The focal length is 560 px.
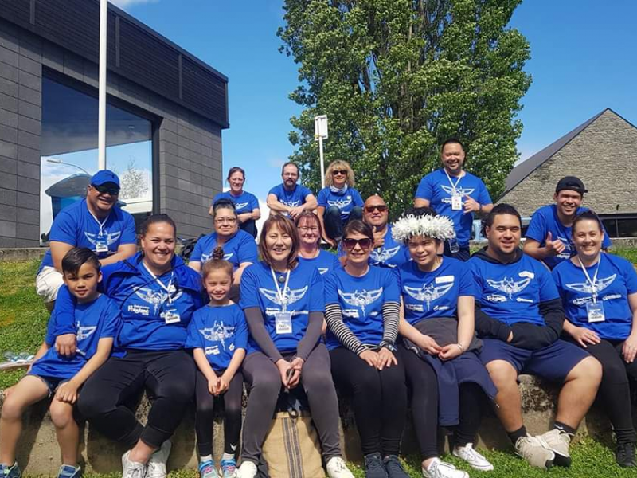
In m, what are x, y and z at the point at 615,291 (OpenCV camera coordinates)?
(2.23, 0.40, 4.22)

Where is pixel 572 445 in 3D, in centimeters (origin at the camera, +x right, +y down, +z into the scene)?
(182, 148, 403)

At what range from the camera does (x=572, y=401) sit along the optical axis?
3864 mm

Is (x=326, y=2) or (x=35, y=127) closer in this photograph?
(x=35, y=127)

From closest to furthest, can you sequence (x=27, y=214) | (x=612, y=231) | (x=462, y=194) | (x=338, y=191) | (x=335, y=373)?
(x=335, y=373), (x=462, y=194), (x=338, y=191), (x=27, y=214), (x=612, y=231)

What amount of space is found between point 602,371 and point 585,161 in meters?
27.9

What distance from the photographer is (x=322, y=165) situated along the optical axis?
16.1 meters

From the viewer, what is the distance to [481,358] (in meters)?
3.97

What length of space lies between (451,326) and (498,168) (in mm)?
13913

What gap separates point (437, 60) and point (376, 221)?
43.2 feet

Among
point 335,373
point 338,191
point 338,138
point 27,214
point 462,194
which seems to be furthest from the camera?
point 338,138

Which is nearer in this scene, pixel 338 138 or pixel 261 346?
pixel 261 346

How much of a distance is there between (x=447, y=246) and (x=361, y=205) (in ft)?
6.14

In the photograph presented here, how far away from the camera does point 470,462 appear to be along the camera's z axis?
366 cm

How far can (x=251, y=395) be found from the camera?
11.8ft

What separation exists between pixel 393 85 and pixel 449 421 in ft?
48.2

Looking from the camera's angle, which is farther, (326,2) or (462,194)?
(326,2)

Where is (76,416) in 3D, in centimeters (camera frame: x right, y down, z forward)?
(-157, 115, 361)

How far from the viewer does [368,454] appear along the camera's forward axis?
3577 mm

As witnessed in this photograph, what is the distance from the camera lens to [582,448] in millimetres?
3965

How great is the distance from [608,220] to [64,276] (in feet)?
96.0

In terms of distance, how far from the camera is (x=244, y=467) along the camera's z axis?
345 centimetres

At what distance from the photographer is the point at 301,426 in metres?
3.76
